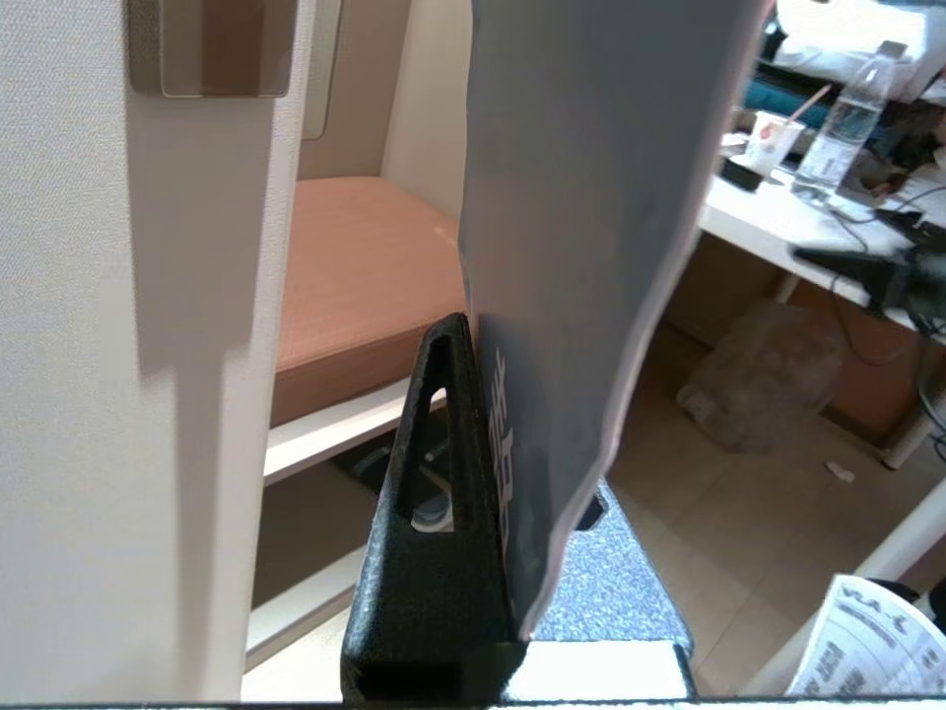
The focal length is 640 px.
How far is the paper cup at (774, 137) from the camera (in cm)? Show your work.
Actual size ≈ 9.4 cm
Edge pixels: (763, 175), (781, 116)
Size in the image = √((781 − 763)² + (175 − 116)²) = 62 px
Distance from the camera = focal length × actual size ÷ size in the image = 640 × 9.4 ÷ 62 = 97.0 cm
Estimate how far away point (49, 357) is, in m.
0.33
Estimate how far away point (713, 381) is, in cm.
172.8
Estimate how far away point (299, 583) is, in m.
1.01
